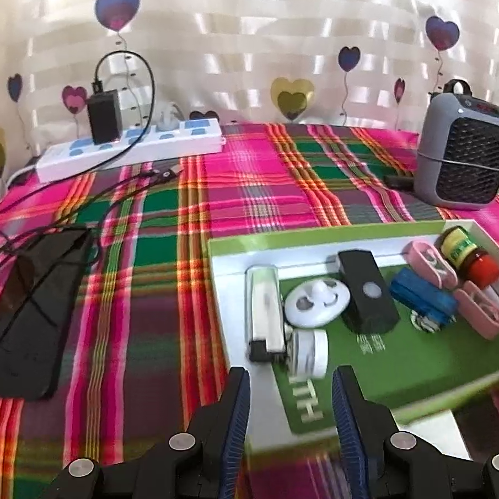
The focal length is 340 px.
Side to side, the width of the silver bar is about 2.3 centimetres.
Of the pair the green box and the power strip, the one farther out is the power strip.
The distance from the camera to the black phone is 19.6 centimetres.
The estimated width of the white reel is 2.2 centimetres.
In the real scene, the white disc at pixel (316, 300) and the red-capped jar at pixel (468, 256) are separated by 14.4 centimetres, point to point.
The estimated depth of the black remote from the camera is 21.5 centimetres.
